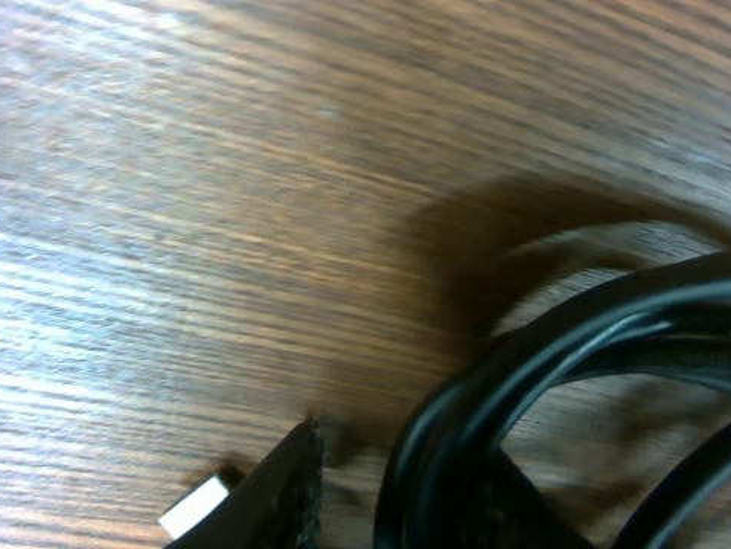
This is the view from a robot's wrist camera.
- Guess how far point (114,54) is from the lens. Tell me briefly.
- 7.0 cm, roughly.
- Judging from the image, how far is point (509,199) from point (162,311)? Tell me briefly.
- About 6.1 cm.
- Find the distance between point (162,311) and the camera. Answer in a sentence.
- That's 8.5 cm.
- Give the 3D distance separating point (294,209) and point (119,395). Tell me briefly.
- Roughly 4.7 cm.
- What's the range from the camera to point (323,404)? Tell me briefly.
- About 9.5 cm.
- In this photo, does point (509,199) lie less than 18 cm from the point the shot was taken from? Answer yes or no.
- Yes.
